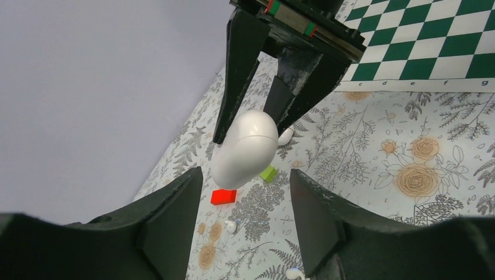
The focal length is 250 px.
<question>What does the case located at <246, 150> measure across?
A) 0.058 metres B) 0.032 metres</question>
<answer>B</answer>
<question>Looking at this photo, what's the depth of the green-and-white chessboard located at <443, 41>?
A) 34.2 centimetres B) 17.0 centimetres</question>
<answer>A</answer>
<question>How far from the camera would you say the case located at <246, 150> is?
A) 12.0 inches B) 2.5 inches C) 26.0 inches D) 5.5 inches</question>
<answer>D</answer>
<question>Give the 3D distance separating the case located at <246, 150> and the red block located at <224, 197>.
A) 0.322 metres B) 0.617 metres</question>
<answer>A</answer>
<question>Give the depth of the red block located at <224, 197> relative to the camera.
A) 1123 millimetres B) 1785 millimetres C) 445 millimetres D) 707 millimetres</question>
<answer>C</answer>
